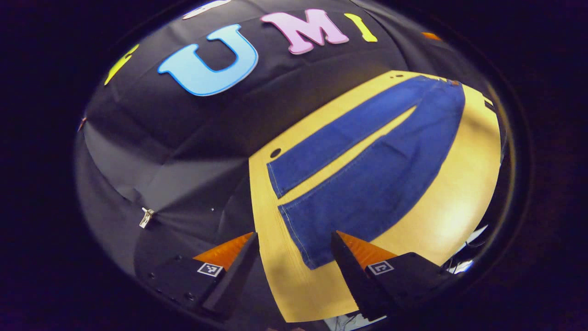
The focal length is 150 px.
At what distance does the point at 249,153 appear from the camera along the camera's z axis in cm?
64.5

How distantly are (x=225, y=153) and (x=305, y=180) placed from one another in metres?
0.402

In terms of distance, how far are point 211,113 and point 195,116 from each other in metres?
0.065

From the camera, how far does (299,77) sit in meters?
0.478

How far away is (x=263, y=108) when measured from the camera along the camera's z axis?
53.4cm

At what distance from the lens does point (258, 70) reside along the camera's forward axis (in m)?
0.405

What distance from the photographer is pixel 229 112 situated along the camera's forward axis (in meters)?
0.483

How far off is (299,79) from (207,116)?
39.0 cm

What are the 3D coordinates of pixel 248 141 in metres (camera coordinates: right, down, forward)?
(-0.197, -0.131, 0.607)

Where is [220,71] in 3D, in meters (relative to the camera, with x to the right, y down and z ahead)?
(-0.243, -0.365, 0.342)

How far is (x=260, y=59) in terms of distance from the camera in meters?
0.373

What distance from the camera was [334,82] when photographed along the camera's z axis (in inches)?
21.01

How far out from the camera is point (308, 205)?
322 millimetres

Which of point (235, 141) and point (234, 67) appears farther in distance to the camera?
point (235, 141)

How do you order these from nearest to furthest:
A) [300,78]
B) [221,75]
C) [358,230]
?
[358,230] → [221,75] → [300,78]

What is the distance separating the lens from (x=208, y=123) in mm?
471

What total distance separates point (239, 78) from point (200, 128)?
255mm

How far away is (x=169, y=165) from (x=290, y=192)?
1.738 feet

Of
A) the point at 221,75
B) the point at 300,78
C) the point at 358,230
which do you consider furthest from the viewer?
the point at 300,78

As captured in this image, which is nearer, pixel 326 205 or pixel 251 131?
pixel 326 205

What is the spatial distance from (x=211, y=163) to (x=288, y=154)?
35.3 cm

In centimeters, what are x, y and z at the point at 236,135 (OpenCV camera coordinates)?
(-23.6, -15.3, 56.4)
